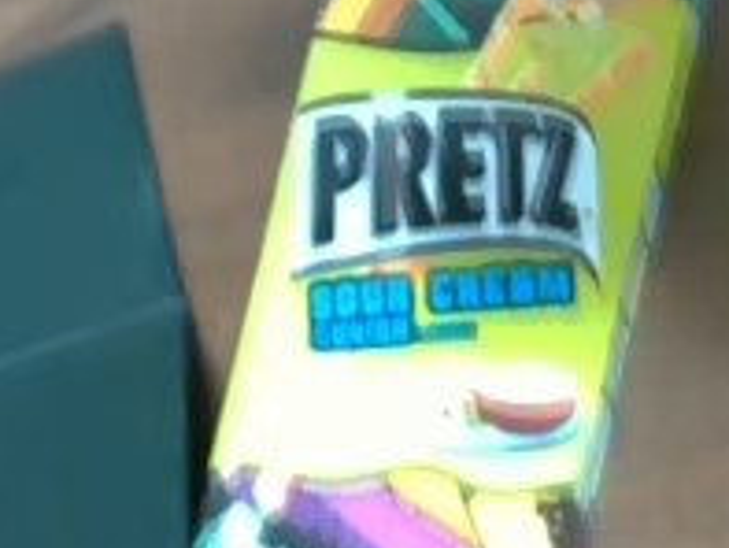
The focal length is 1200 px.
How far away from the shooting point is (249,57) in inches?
11.67

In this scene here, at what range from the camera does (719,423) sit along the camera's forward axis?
0.244 m

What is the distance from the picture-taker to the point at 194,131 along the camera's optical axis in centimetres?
29.5

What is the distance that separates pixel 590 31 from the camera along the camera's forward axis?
0.243 meters

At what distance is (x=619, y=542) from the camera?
0.796ft

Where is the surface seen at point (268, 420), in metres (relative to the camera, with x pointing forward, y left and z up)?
(0.237, 0.019, -0.029)

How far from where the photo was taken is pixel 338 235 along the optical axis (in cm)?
24.4

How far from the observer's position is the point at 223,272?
11.15 inches

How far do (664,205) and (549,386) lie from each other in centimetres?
5.9

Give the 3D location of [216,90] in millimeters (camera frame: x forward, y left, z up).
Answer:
(297, 35, 44)

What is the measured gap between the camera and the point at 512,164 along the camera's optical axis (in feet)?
0.779

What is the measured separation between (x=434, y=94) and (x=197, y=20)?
0.082m

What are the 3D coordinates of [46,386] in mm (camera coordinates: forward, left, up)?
(282, 74, -27)

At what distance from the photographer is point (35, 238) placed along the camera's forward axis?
29.9 centimetres

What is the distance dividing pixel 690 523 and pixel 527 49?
0.101m
